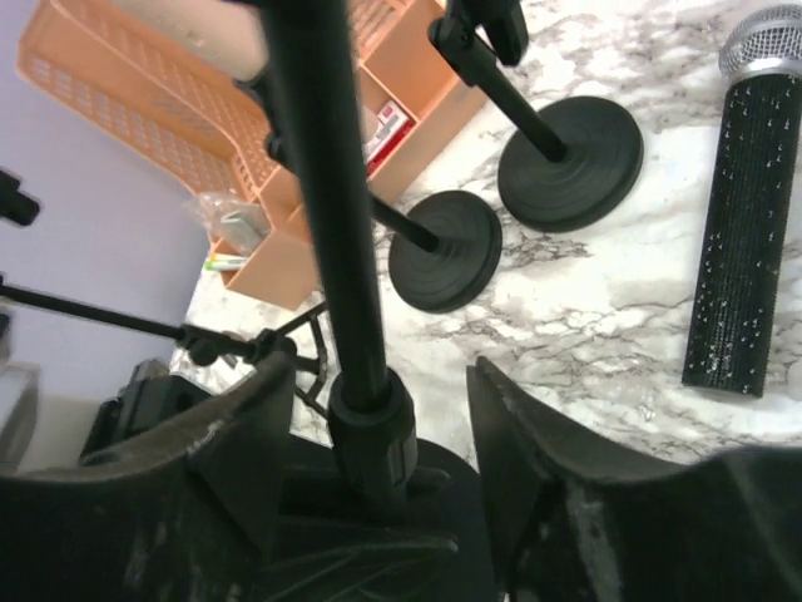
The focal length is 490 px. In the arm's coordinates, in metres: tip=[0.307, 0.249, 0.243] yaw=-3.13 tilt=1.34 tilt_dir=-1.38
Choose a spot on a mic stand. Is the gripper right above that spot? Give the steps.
Mic stand: at (572, 159)
Spot straight below the gripper: (611, 445)
Offset right in the picture ≈ 0.014 m (measured in the arm's xy plane; from this camera angle, the point appears left of the landing spot)
Offset up in the picture ≈ 0.203 m
Picture right, in the arm's axes = (cos(yaw), sin(yaw)) = (cos(-3.13), sin(-3.13)) = (-1.000, -0.012)
Picture up, in the arm's axes = (-sin(yaw), cos(yaw)) = (0.012, -1.000)
Move = offset right * picture right + offset up * picture up = 0.014 * (-1.000, -0.012) + 0.203 * (0.012, -1.000) = (-0.012, -0.203) m
Goal = tip + move = (0.307, 0.249) + (-0.012, -0.203) = (0.295, 0.046) m
Distance to move = sqrt((-0.012)^2 + (-0.203)^2) = 0.203 m
Lined up (within 0.02 m)? 0.203 >= 0.02, so no
